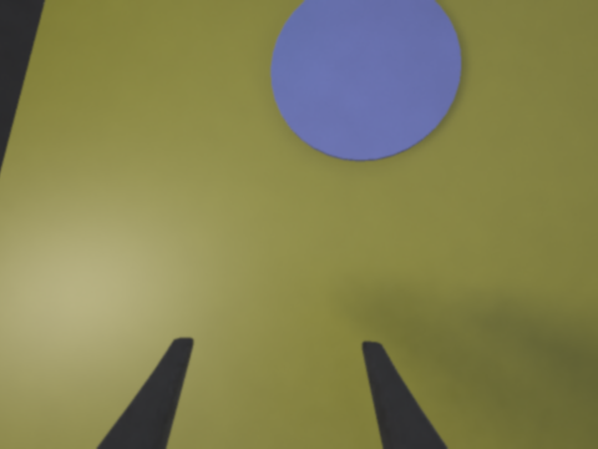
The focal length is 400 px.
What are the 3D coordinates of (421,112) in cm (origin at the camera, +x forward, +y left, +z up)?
(19.3, -5.8, 5.3)

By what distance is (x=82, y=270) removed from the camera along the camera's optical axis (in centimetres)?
21.2

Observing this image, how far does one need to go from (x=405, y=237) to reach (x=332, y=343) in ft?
0.205

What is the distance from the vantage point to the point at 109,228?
8.33 inches

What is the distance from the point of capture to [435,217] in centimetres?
19.4

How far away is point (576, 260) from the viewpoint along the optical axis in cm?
18.7

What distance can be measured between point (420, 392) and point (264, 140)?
0.143 meters

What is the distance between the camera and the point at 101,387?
0.208m

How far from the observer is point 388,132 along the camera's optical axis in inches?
7.65

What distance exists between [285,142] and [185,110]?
57 mm

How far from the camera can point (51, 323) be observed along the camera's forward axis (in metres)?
0.213

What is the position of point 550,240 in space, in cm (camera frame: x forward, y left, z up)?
(18.8, -11.5, -0.7)

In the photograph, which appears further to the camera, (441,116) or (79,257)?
(79,257)

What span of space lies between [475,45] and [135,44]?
174mm

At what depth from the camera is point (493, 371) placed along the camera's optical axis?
18.8cm

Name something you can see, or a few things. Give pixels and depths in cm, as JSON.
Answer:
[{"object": "coaster", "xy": [365, 75], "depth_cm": 19.7}]

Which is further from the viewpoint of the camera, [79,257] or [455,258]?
[79,257]
